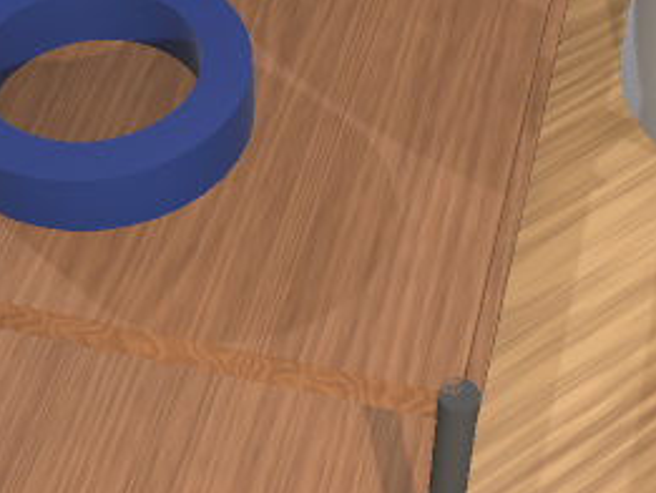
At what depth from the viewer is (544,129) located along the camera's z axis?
0.767 meters

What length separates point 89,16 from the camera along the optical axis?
21.40 inches

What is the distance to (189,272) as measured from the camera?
48.1cm

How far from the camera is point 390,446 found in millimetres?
625

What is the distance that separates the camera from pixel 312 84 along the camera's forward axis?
53.8cm
